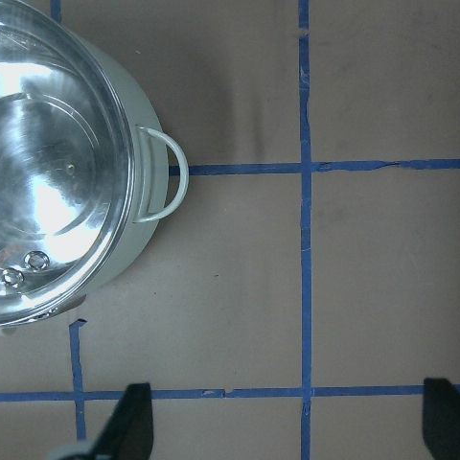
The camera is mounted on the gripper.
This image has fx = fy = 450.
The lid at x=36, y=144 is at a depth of 41.2 centimeters.
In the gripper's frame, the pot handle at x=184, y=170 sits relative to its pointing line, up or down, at 8.3 centimeters up.
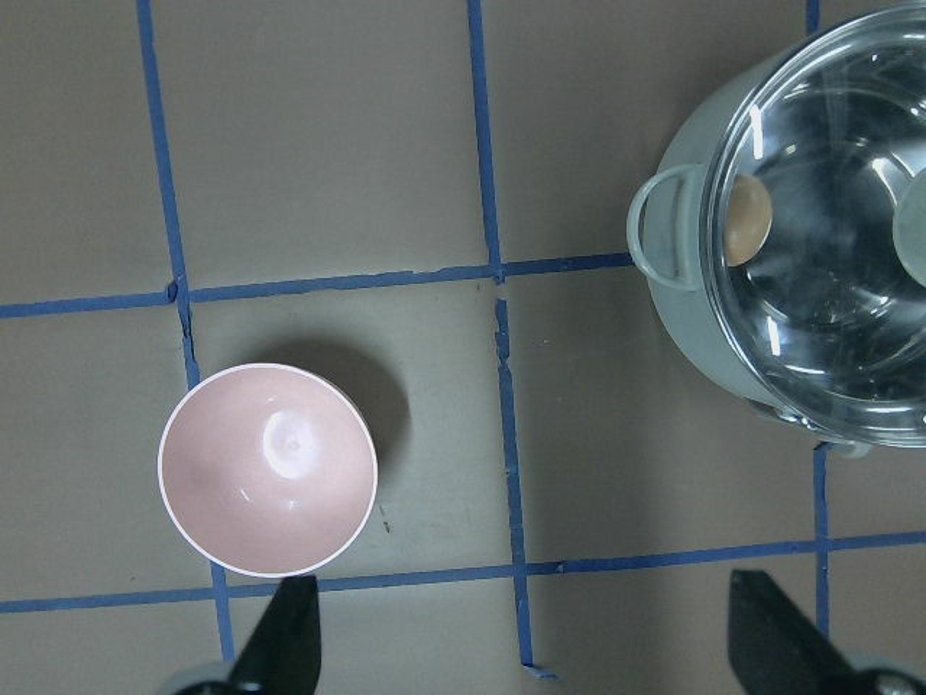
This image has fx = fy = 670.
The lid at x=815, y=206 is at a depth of 46.6 centimeters.
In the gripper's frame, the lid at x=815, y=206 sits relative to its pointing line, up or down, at 12.2 centimeters up.
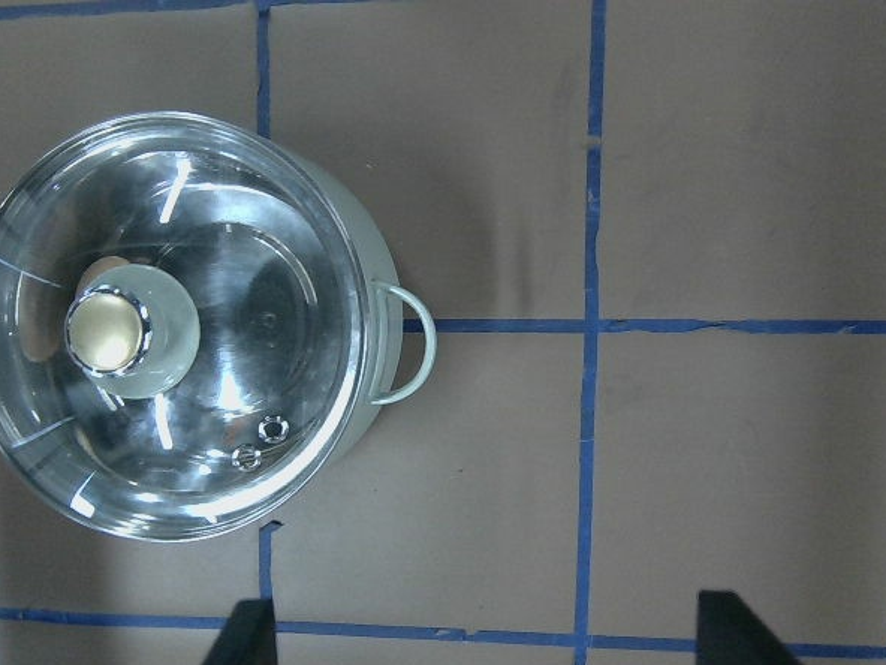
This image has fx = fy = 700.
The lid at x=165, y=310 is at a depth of 35.6 centimeters.
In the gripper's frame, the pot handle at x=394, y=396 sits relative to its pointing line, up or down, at 0.9 centimeters up.
